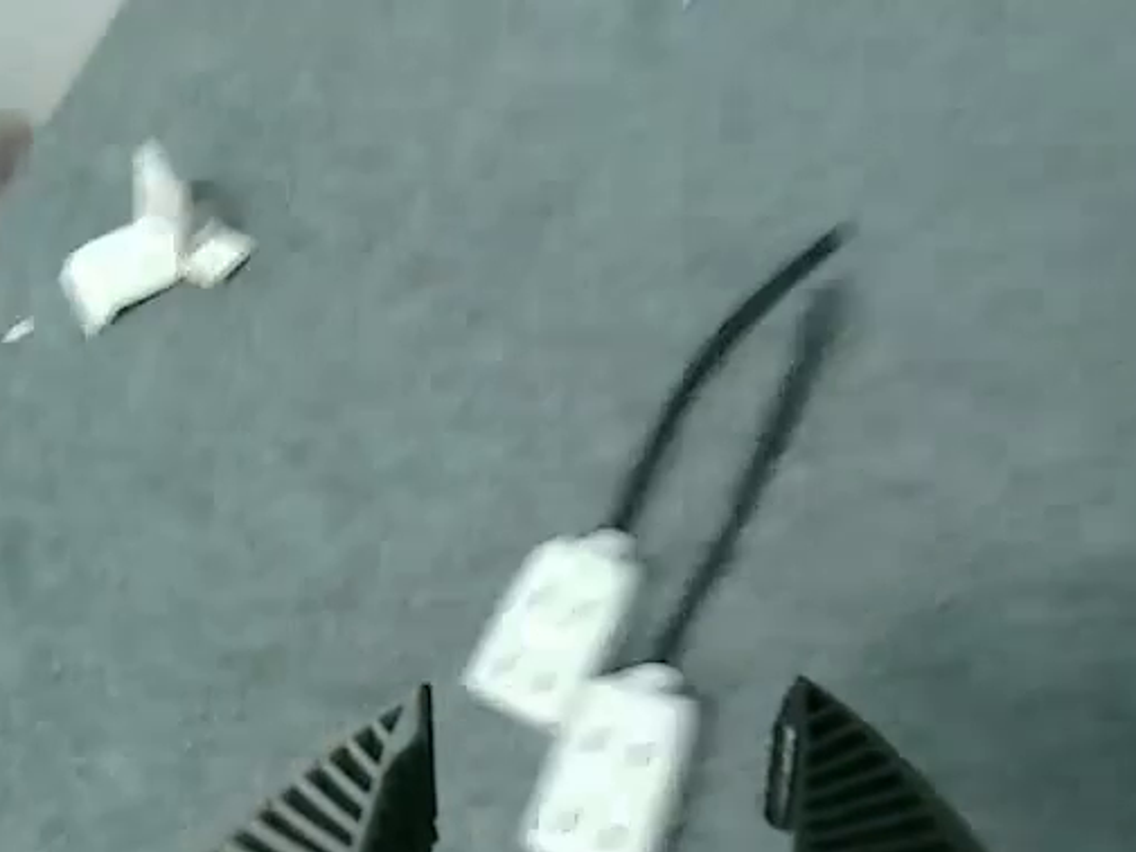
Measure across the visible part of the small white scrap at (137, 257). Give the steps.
Actual size ≈ 6.1 cm
Opposite edges: (75, 318), (193, 203)
Size in pixels = sqrt((193 - 75)^2 + (318 - 203)^2) = 165 px
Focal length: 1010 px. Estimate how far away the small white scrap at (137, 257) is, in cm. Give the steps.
Distance = focal length * actual size / size in pixels = 1010 * 6.1 / 165 = 37.3 cm
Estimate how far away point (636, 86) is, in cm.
35.3
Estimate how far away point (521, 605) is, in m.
0.274
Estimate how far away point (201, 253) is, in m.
0.366
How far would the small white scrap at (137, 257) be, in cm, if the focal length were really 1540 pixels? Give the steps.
Distance = focal length * actual size / size in pixels = 1540 * 6.1 / 165 = 56.9 cm
